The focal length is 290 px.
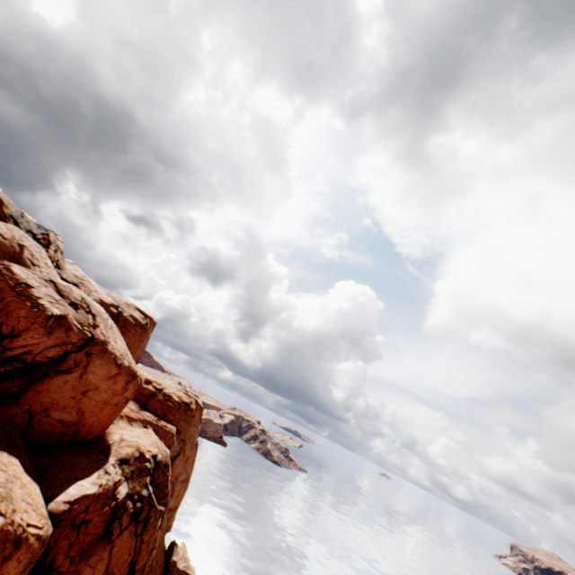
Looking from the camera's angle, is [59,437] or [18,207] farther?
[18,207]

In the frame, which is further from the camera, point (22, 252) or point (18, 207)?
point (18, 207)

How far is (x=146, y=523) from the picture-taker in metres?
26.5

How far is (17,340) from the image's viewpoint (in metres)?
22.2

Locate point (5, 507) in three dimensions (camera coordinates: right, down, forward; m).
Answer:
(-15.78, 12.31, 16.11)

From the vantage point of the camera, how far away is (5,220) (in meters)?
26.8

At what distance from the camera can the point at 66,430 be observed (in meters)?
26.3

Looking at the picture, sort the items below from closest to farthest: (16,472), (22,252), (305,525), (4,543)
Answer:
1. (4,543)
2. (16,472)
3. (22,252)
4. (305,525)

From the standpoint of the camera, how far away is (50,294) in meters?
25.8

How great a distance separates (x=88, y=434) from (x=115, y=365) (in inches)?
263

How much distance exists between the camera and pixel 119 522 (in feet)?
77.9

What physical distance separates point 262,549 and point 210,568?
52.3 ft

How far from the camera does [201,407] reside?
54812 mm

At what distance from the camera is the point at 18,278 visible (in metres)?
23.8

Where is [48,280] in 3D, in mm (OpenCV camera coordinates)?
(-22389, -632, 26984)

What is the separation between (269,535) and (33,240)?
70352 millimetres

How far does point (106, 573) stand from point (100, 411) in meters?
12.4

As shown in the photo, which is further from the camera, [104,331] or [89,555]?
[104,331]

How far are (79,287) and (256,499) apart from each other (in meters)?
75.1

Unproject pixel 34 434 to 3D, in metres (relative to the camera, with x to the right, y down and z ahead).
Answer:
(-21.65, 12.57, 24.61)

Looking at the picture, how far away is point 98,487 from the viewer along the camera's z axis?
73.6 ft

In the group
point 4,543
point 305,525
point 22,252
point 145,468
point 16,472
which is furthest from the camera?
point 305,525

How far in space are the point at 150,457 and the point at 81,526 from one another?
807 cm
